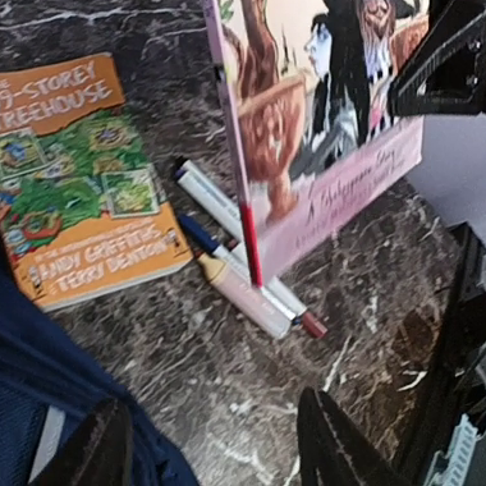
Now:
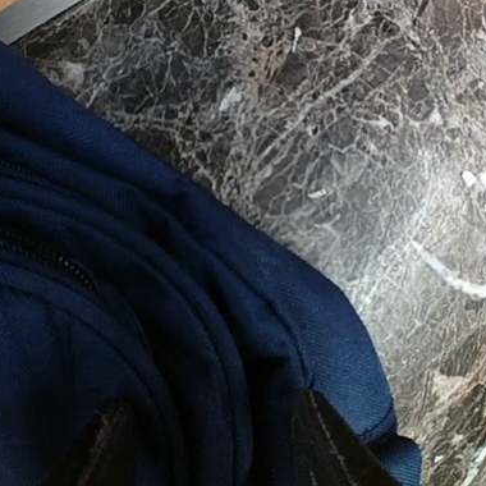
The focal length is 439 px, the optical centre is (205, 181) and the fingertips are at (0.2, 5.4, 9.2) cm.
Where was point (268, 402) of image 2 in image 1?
[162, 483]
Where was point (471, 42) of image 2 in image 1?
[237, 347]
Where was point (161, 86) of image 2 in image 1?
[101, 354]
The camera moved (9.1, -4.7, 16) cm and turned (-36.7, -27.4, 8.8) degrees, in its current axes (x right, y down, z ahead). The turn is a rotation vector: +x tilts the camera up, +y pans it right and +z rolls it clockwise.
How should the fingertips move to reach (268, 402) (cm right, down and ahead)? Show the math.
Same point in image 1: (162, 483)
Lens distortion: too large to triangulate
Depth ~ 10.2 cm
Right of the camera ~ 1.6 cm
Down from the camera ~ 5.6 cm
From the fingertips = (right, down, depth) - fingertips = (1.6, 5.6, 10.2) - (0.2, 5.4, 9.2) = (1.4, 0.2, 1.0) cm
Between the fingers? maybe
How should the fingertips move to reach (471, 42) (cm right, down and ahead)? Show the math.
Same point in image 1: (237, 347)
Lens distortion: too large to triangulate
Depth ~ 13.4 cm
Right of the camera ~ 9.7 cm
Down from the camera ~ -5.1 cm
From the fingertips = (right, down, depth) - fingertips = (9.7, -5.1, 13.4) - (0.2, 5.4, 9.2) = (9.5, -10.5, 4.2) cm
Between the fingers? no
